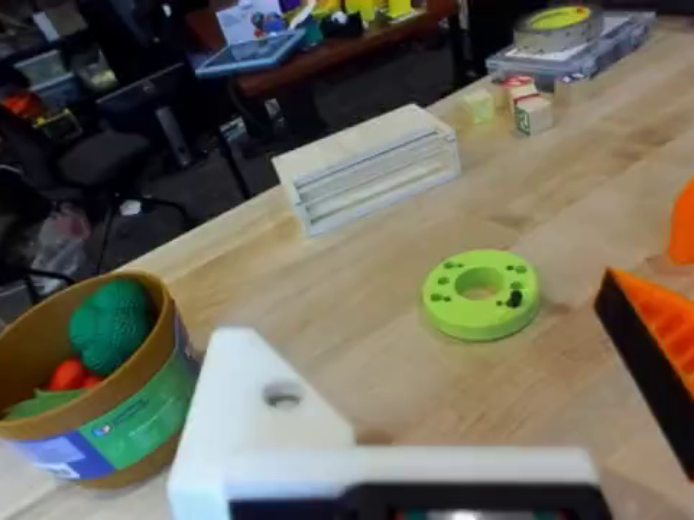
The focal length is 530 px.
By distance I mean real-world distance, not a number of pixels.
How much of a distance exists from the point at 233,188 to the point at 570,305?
259.0 cm

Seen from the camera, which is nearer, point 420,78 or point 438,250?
point 438,250

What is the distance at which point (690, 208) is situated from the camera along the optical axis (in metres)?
0.363

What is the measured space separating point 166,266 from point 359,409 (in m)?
0.326

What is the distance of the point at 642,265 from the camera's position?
40.1 centimetres

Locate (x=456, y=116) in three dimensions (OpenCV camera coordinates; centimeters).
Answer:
(14.4, -19.0, 69.4)

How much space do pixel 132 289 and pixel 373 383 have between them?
191mm

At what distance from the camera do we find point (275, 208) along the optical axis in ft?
2.077

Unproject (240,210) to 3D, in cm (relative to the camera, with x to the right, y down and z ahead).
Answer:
(-13.1, -6.2, 65.4)

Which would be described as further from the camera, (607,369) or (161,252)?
(161,252)

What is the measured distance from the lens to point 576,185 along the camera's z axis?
0.503m

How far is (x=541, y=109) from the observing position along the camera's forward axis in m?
0.585

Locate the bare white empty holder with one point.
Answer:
(256,419)

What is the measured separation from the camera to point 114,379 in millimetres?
315

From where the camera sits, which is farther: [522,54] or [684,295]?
[522,54]

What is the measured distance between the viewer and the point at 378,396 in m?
0.372

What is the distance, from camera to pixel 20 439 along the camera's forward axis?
1.034ft

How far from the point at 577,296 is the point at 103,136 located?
101.22 inches
